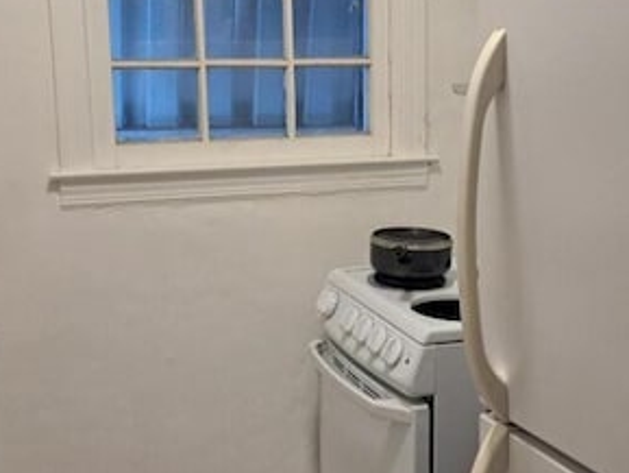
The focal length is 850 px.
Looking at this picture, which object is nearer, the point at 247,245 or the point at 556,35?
the point at 556,35

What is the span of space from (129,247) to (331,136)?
61cm

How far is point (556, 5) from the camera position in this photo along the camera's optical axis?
1009 mm

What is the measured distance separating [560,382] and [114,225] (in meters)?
1.26

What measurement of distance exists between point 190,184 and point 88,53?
39cm

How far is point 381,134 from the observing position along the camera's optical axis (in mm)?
2234

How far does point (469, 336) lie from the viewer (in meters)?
1.20

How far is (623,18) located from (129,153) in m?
1.43

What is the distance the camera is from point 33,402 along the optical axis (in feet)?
6.70

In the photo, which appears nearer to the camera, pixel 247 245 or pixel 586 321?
pixel 586 321

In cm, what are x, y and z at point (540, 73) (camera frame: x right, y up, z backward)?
(28, 20, -104)

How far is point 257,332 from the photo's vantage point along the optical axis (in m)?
2.18

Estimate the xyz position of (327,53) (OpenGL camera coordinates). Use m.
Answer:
(0.03, 0.49, -2.22)

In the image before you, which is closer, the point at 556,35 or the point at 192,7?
the point at 556,35

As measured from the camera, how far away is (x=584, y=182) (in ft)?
3.22

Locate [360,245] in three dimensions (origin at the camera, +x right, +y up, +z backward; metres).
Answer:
(0.12, -0.02, -2.23)

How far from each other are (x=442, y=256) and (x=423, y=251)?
6 centimetres

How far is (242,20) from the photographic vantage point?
215 centimetres

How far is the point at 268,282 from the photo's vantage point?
7.12 feet

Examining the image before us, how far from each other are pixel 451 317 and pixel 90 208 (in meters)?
0.87

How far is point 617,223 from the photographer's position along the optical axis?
93 centimetres
